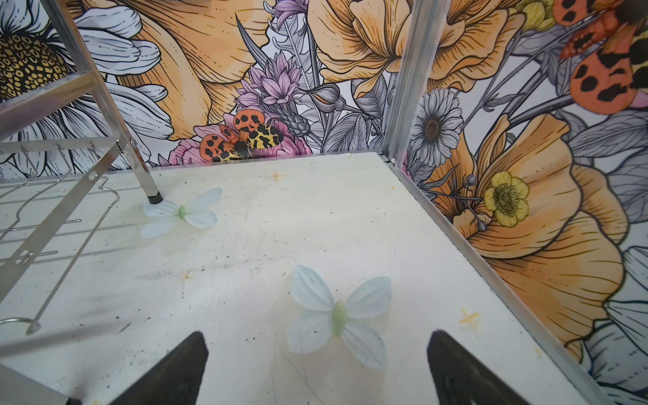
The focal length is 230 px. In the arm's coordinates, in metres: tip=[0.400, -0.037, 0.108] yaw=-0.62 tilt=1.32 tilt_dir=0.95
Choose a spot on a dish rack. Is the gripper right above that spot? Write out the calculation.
Dish rack: at (59, 93)
Where the gripper would land: below the image
Gap right in the image ≈ -0.205 m
Gap up in the image ≈ 0.161 m
Image right, in the arm's axes = (cos(yaw), sin(yaw)) = (cos(-0.62), sin(-0.62)) = (0.814, -0.581)
Image up, in the arm's axes = (-sin(yaw), cos(yaw)) = (0.581, 0.814)
Move = gap right * image right + gap up * image up = -0.205 * (0.814, -0.581) + 0.161 * (0.581, 0.814) = (-0.073, 0.250) m
Target = tip + move = (0.400, -0.037) + (-0.073, 0.250) = (0.327, 0.213) m
Length of the move = sqrt((-0.073)^2 + 0.250^2) = 0.260 m
Lined up (within 0.02 m)? 0.260 >= 0.02, so no
